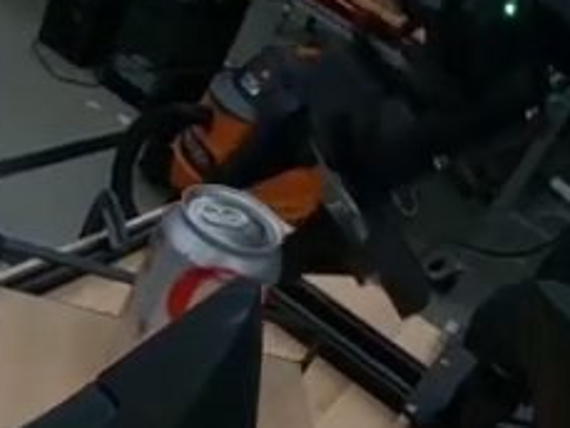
| depth separation the can at (202, 255) to the spot at (496, 374) | 357 mm. |
| distance the can at (202, 255) to the spot at (496, 374) | 445 mm. |
| the spot at (384, 317) / the spot at (270, 319) distance | 156 mm. |
| closer to viewer the spot at (170, 230) vs the spot at (270, 319) | The spot at (170, 230). |
| distance camera to the spot at (384, 317) | 913 mm. |
| estimated 3D distance, the spot at (225, 38) to the spot at (170, 230) | 2873 mm. |
